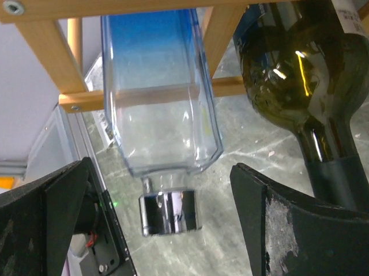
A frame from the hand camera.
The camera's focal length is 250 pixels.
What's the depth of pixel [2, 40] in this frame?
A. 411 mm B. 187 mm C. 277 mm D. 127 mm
A. 411 mm
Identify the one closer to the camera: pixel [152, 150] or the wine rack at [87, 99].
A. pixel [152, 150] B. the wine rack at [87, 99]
A. pixel [152, 150]
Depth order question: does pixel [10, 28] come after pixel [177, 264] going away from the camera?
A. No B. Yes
B. Yes
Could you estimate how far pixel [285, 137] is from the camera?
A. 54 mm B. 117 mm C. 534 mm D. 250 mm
D. 250 mm
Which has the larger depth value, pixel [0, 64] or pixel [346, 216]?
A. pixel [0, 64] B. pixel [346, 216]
A. pixel [0, 64]
